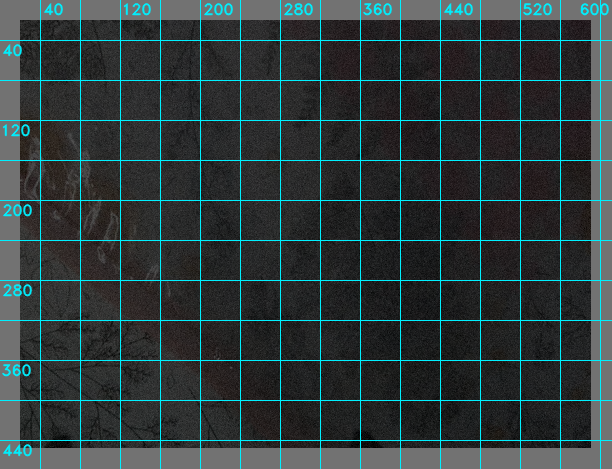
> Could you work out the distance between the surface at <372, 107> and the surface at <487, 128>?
2.9 in
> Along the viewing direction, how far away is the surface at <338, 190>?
8.8 in
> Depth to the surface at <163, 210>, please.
7.2 in
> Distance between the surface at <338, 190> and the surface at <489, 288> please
4.5 in
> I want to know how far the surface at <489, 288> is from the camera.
10.8 in
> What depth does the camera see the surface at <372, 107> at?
8.9 in
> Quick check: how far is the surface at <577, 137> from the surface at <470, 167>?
3.0 in
